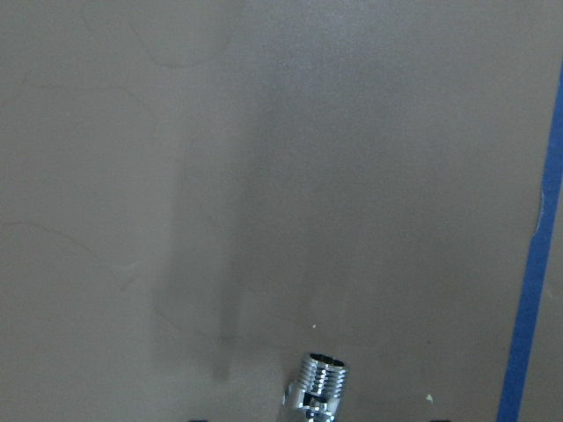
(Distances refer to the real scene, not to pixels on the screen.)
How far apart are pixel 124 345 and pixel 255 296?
0.068 metres

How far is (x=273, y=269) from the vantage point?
19.9cm

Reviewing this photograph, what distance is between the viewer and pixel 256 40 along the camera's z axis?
0.678 feet

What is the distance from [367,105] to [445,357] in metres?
0.130

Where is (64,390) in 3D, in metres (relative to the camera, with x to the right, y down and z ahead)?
(-0.104, 0.087, 0.195)

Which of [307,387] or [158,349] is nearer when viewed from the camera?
[307,387]

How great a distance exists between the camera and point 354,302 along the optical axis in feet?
0.650

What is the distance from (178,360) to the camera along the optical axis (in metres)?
0.196

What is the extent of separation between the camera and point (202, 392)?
195 millimetres

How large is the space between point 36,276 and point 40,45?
4.60 inches

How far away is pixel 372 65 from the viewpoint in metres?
0.206

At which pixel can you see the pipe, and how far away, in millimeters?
[318, 387], 170 millimeters

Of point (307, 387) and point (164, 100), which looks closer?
point (307, 387)

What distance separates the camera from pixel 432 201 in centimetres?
20.2

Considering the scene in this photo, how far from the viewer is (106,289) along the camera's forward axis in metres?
0.198

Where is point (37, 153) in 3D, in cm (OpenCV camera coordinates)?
(-12.2, -2.8, 20.2)

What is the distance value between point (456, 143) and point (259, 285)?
0.121m

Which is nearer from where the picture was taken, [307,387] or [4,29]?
[307,387]
